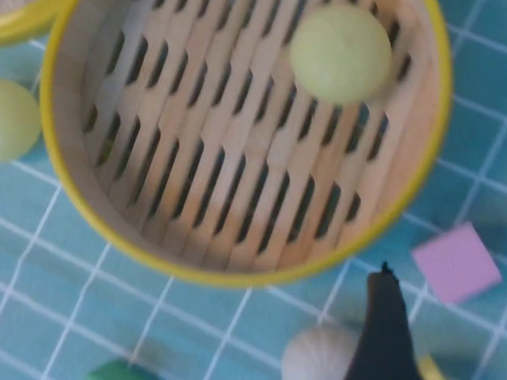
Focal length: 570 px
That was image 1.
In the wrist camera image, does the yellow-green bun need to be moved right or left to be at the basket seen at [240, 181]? left
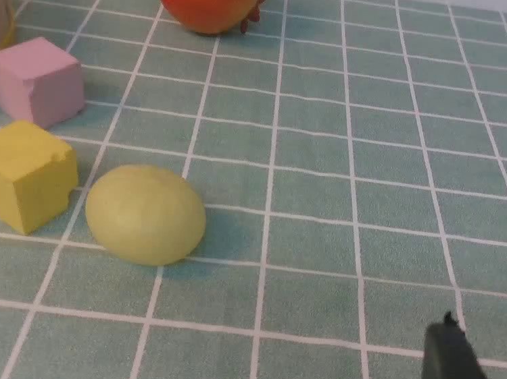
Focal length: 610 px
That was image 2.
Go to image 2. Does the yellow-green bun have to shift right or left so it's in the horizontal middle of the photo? right
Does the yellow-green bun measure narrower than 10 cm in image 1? Yes
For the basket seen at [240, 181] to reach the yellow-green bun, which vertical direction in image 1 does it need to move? up
